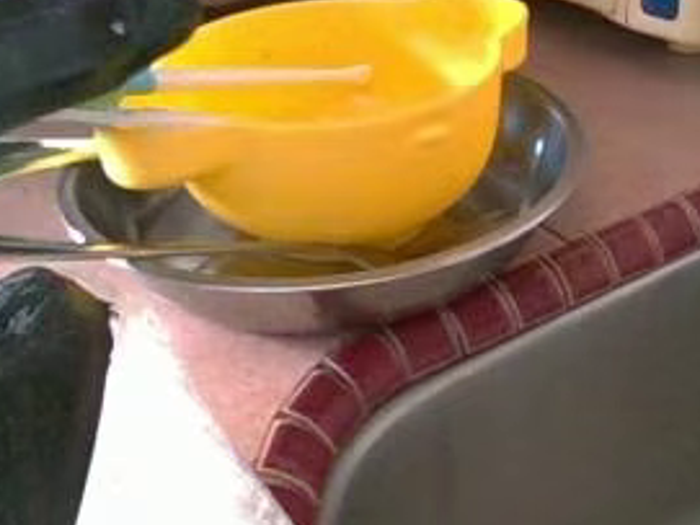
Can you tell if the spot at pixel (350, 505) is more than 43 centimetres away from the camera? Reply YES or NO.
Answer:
NO.
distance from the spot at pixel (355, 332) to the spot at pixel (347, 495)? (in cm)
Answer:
4.7 centimetres.
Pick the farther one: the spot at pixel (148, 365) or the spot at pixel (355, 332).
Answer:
The spot at pixel (355, 332).
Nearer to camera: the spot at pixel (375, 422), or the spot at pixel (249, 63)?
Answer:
The spot at pixel (375, 422).
